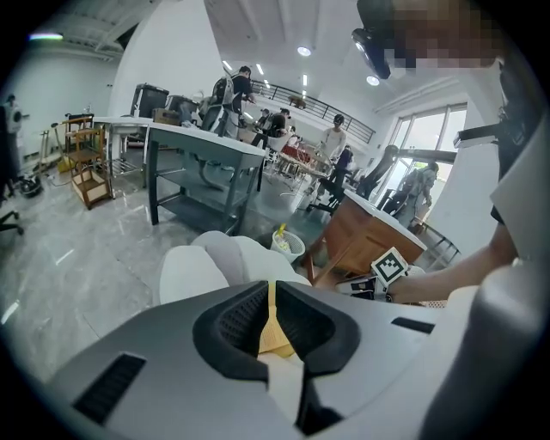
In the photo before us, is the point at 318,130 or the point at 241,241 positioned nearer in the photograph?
the point at 241,241

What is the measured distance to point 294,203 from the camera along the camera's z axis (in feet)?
5.61

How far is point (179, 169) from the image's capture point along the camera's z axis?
92.8 cm

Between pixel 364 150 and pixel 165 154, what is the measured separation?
22.714 feet

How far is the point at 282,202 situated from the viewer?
1573mm

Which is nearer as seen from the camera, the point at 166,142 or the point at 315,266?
the point at 166,142

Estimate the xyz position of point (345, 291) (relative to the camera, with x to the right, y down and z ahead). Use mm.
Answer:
(190, 197, 291)

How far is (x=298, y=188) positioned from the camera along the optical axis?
100.67 inches

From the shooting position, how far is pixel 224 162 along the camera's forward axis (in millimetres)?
562

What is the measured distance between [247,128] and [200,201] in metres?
1.40

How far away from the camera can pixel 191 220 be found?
879 mm

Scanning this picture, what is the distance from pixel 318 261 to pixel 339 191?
80.6cm

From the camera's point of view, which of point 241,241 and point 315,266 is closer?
point 241,241

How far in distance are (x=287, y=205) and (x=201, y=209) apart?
3.054ft

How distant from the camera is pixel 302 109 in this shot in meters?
4.66

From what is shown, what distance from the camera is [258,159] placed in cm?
79.5

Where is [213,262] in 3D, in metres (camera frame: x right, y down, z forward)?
(-0.207, 0.153, 0.404)
